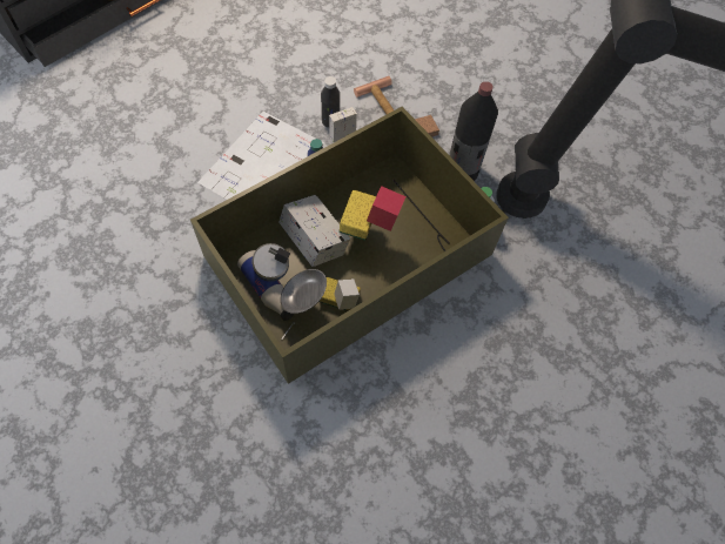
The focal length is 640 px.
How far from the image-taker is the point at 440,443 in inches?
54.56

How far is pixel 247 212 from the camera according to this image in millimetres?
1529

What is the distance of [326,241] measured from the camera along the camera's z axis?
1.515 metres

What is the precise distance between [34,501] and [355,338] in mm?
763

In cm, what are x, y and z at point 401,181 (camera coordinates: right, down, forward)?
(10.2, -24.1, 170.6)

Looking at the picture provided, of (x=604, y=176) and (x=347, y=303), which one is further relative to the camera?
(x=604, y=176)

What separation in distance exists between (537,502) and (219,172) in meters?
1.117

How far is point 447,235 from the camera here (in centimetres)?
163.1

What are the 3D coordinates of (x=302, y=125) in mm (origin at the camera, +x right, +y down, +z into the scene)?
(-169, -413, 1790)

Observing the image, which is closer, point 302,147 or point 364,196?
point 364,196

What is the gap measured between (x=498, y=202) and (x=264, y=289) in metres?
0.652

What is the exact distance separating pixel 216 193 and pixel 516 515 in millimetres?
1054

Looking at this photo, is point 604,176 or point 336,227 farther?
point 604,176

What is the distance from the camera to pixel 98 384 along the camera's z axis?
55.71 inches

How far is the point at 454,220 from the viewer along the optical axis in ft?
5.425

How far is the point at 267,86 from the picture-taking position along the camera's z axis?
1.854m

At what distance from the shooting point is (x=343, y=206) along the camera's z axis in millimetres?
1662
